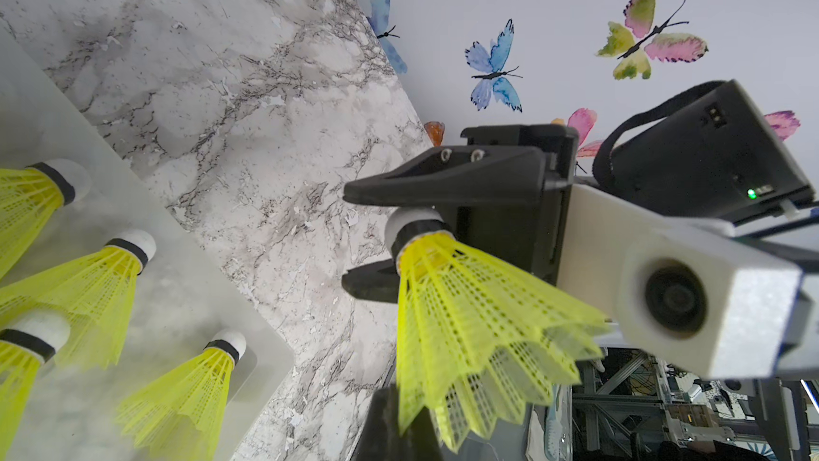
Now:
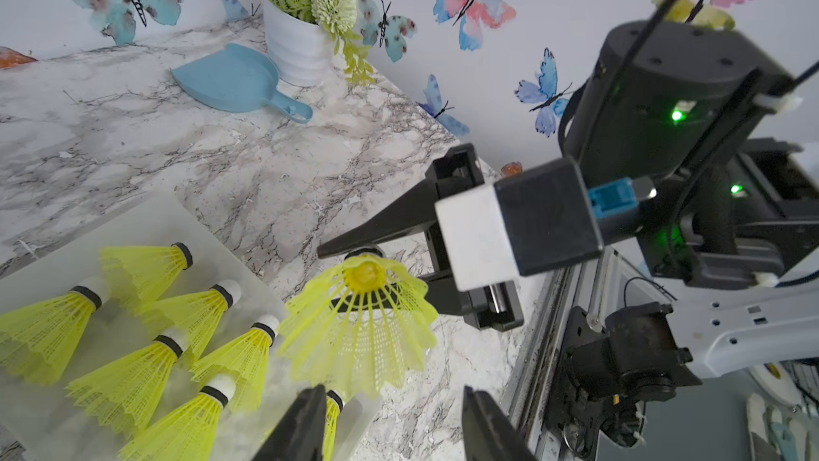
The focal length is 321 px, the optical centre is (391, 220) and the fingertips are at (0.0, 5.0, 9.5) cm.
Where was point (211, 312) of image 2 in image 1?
[33, 209]
